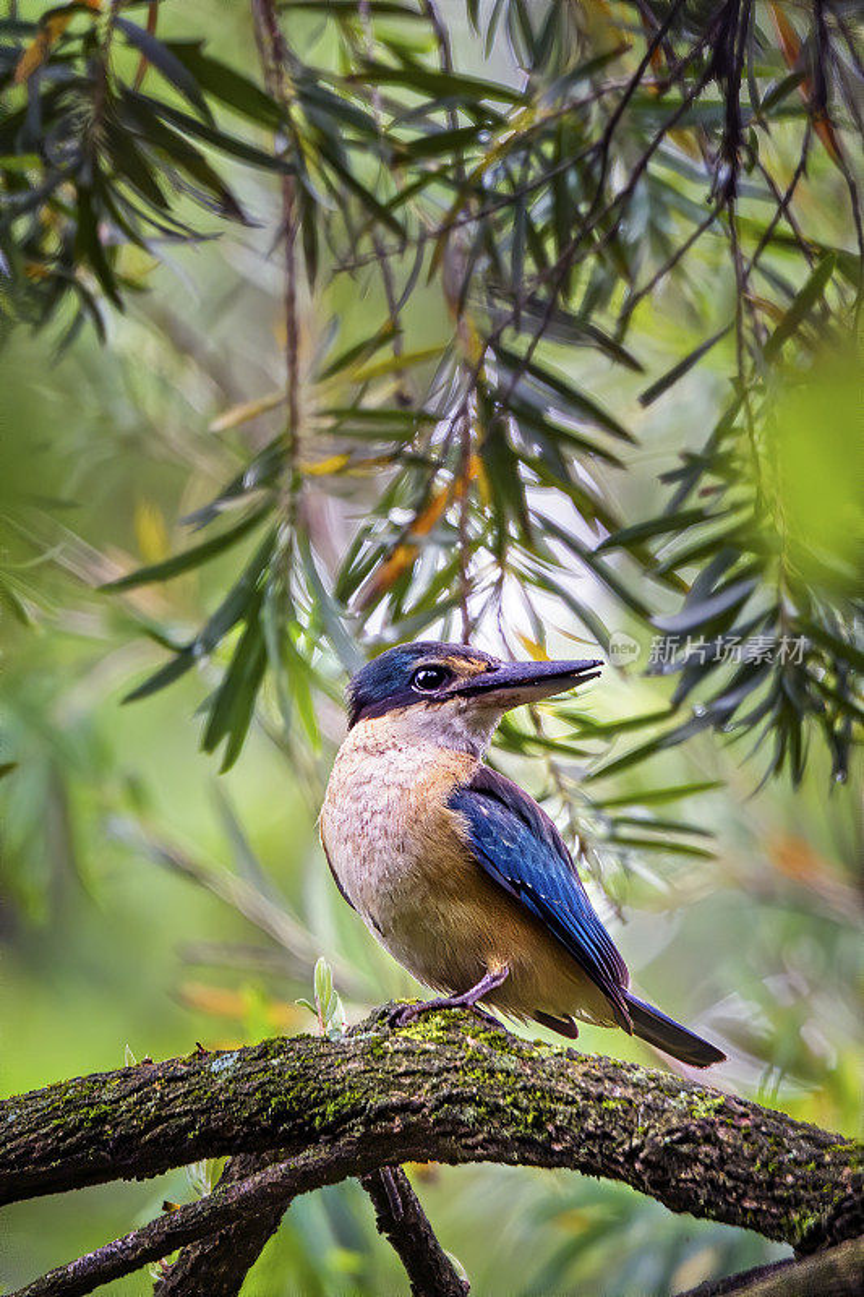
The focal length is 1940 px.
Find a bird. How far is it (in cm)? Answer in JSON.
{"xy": [472, 851], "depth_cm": 39.5}
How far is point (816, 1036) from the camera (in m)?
0.44
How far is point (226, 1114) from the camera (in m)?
0.34
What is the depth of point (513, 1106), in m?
0.33
